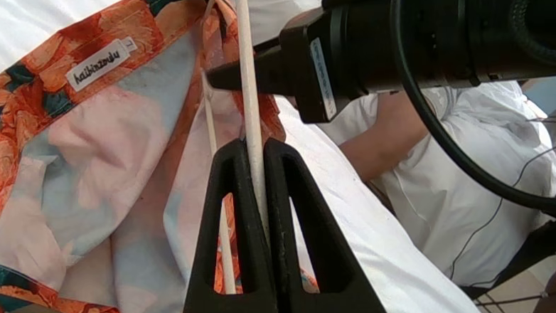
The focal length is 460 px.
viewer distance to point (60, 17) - 524 millimetres
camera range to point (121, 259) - 294 millimetres
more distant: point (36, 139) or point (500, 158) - point (500, 158)
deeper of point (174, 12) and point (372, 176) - point (372, 176)
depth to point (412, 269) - 608 millimetres
